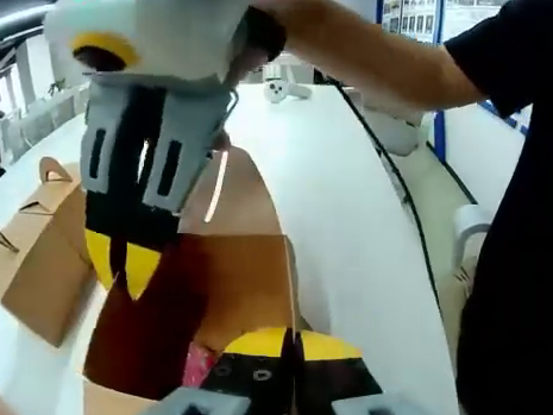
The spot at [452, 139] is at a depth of 170.0 cm.
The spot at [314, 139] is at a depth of 43.3 cm.
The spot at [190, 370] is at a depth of 12.8 cm.
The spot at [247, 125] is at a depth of 49.3 cm.
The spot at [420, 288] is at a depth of 19.6 cm.
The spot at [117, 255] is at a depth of 12.1 cm.
